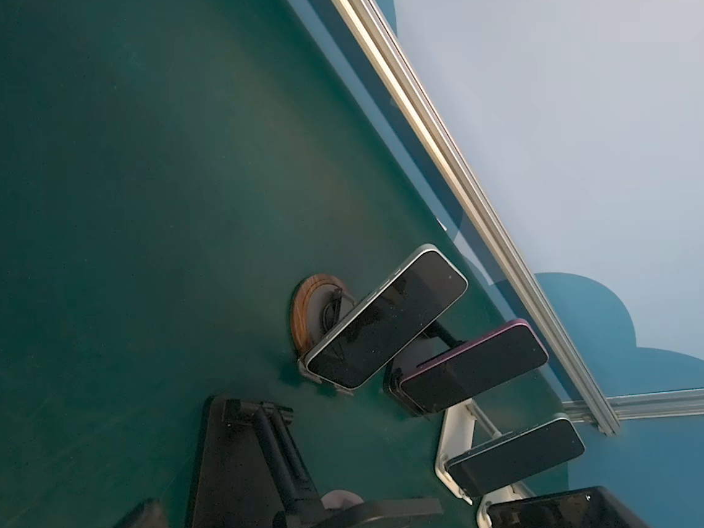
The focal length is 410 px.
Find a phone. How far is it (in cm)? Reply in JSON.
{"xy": [422, 289], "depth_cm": 33.4}
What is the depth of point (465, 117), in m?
0.523
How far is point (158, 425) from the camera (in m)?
0.258
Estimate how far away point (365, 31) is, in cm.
43.7
